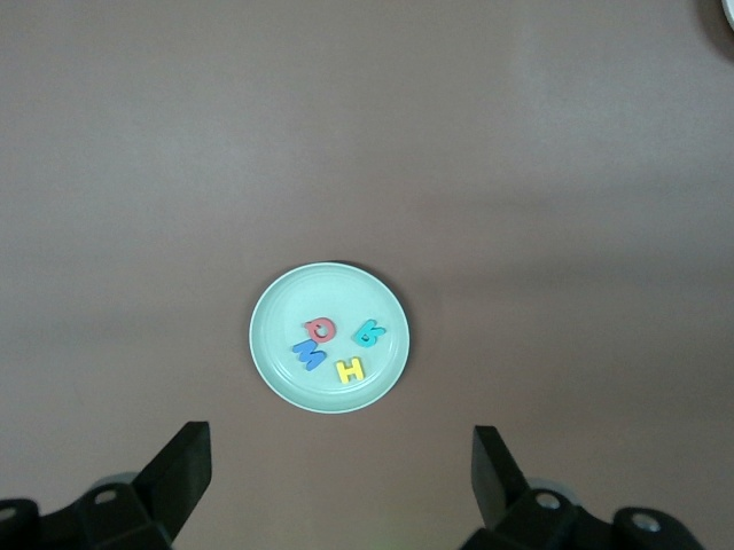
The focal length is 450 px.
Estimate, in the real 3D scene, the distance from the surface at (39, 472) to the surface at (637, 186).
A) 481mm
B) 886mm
B)

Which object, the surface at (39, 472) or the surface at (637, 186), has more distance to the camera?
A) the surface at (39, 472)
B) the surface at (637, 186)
A)

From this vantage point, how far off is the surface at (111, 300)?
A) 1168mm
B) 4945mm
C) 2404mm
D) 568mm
D)

